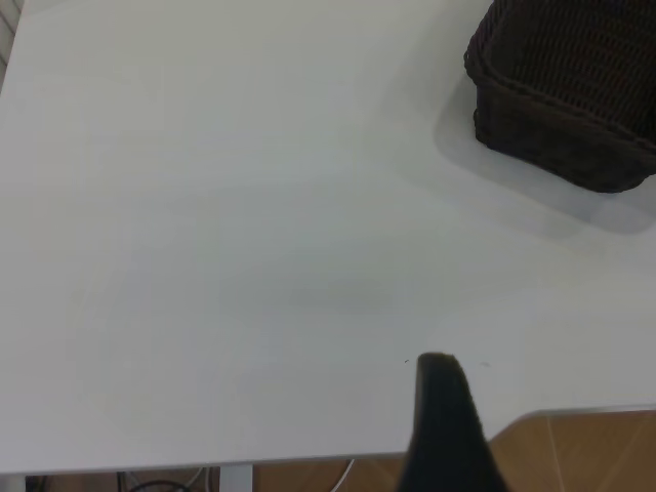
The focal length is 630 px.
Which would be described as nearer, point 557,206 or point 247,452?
point 247,452

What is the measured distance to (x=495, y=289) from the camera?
1.685 feet

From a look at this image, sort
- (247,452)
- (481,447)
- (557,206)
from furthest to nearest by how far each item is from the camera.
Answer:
(557,206) → (247,452) → (481,447)

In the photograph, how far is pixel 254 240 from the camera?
1.752ft

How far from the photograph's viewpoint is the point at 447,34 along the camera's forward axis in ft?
2.07

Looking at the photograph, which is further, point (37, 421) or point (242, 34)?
point (242, 34)

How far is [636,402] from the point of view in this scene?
1.553 feet

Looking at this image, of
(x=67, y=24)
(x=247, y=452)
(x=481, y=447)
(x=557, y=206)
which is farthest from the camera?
(x=67, y=24)

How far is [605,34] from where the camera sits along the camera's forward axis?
60.7cm

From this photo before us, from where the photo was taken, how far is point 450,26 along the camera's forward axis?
636mm

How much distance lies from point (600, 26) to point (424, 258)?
0.983 feet

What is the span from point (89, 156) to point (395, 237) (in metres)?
0.28

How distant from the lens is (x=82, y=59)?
2.030 ft

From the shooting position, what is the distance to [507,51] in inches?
21.99

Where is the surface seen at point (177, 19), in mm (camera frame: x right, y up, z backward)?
(-159, 237, -641)

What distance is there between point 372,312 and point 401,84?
0.769 ft

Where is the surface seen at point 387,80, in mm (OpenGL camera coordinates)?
(51, 167, -607)

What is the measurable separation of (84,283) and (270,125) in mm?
215

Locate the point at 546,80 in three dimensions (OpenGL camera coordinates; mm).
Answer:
(197, 161, -590)

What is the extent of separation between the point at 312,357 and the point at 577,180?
0.904 ft

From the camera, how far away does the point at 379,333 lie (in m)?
0.50

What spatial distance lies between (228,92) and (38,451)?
1.143 feet

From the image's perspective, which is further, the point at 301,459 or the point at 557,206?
the point at 557,206
